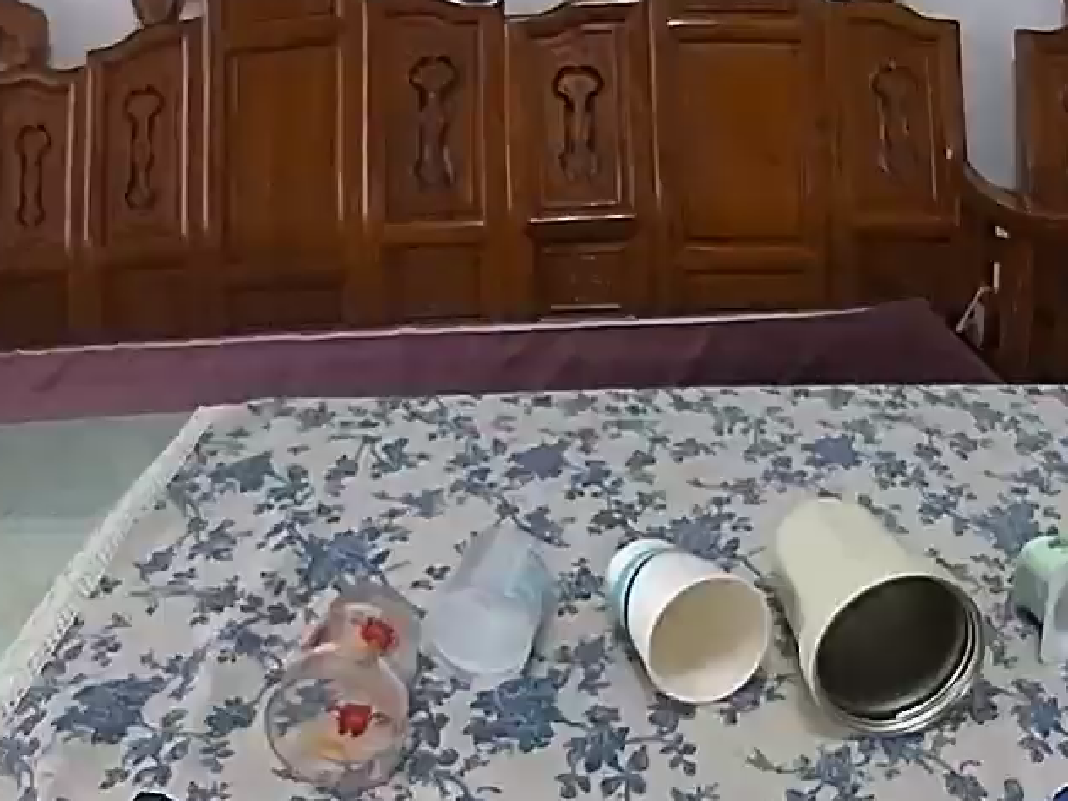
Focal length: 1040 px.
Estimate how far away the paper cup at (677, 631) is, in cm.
53.1
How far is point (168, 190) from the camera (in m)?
1.504
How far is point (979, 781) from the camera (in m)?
0.472
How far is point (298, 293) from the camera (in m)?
1.531
